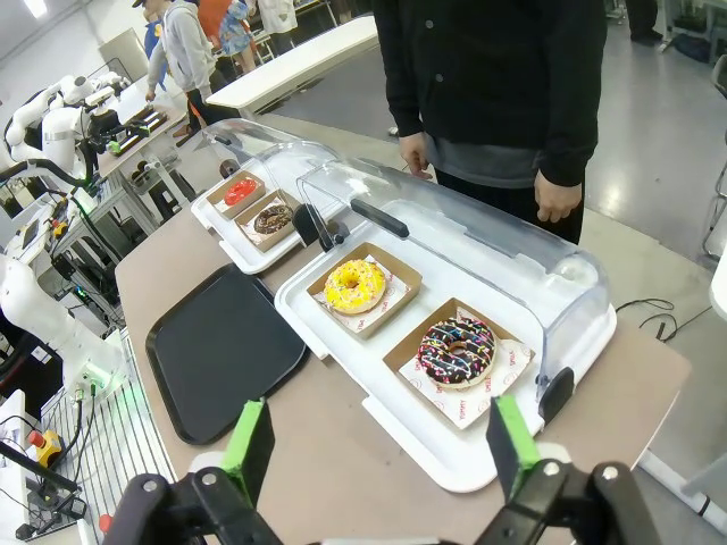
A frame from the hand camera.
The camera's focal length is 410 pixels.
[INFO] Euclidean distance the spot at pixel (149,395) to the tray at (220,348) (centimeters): 17
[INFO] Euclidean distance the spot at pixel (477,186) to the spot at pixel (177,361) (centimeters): 72
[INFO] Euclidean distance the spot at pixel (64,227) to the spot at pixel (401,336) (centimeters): 195
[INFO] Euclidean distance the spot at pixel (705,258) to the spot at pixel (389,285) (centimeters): 146
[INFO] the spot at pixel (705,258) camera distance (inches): 48
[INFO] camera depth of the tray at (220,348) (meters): 0.67
